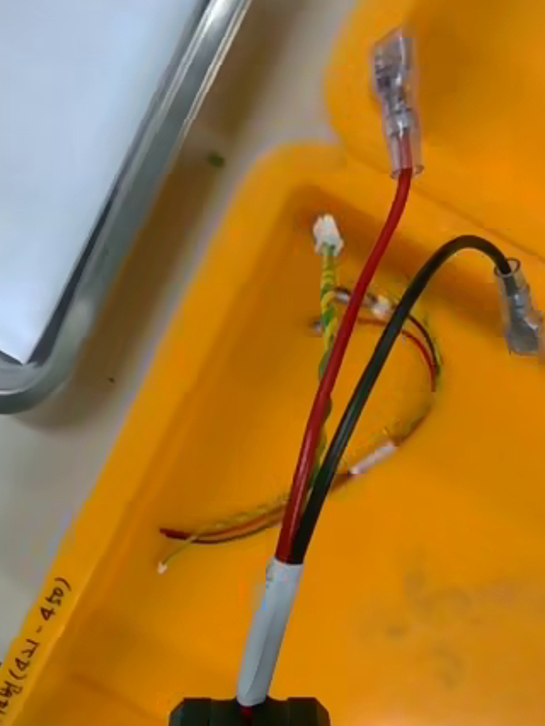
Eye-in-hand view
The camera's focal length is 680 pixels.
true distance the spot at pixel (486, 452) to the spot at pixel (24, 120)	256 millimeters
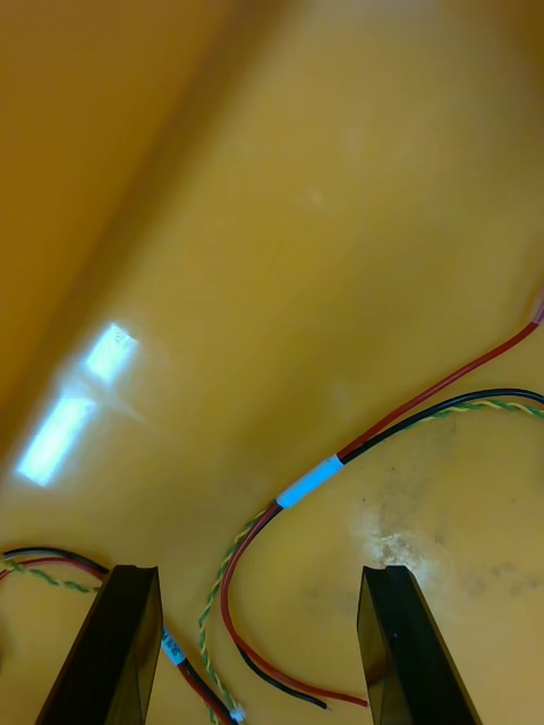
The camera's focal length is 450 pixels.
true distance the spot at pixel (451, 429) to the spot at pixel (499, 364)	23 millimeters
